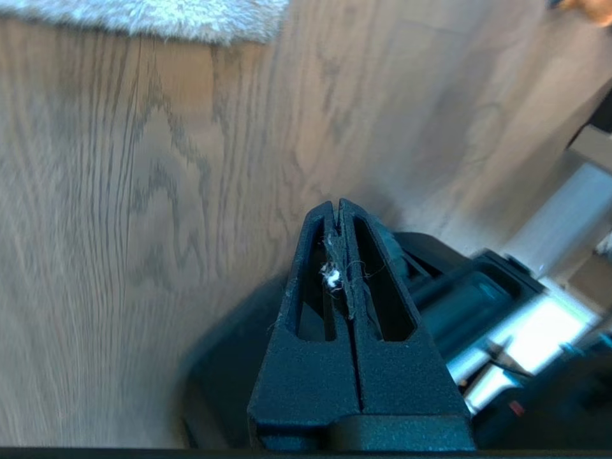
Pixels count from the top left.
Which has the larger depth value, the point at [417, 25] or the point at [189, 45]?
the point at [417, 25]
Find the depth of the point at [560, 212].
134.8 cm
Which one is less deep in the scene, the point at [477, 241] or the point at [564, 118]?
the point at [564, 118]
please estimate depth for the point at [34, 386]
41.9 cm
